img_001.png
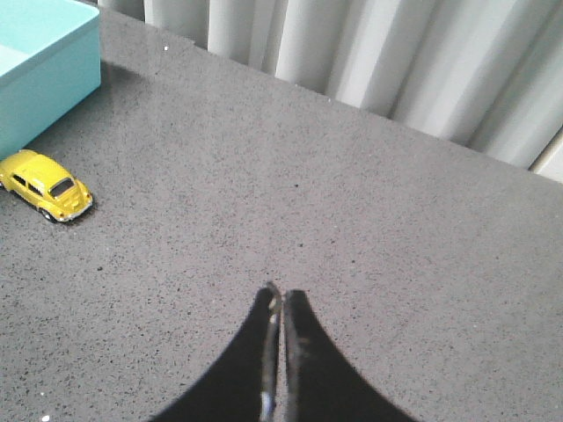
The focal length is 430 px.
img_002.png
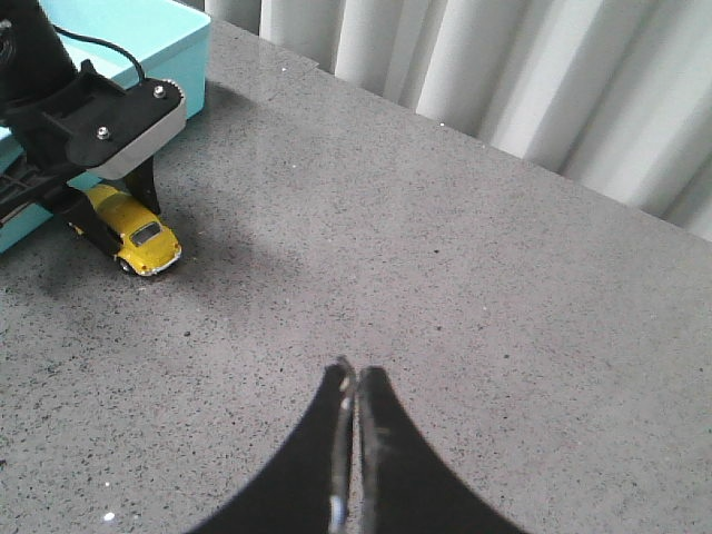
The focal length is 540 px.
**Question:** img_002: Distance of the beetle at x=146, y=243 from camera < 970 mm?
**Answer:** yes

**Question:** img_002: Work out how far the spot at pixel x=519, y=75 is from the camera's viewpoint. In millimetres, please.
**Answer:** 619

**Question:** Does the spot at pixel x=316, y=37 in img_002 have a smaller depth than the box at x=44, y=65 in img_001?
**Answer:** no

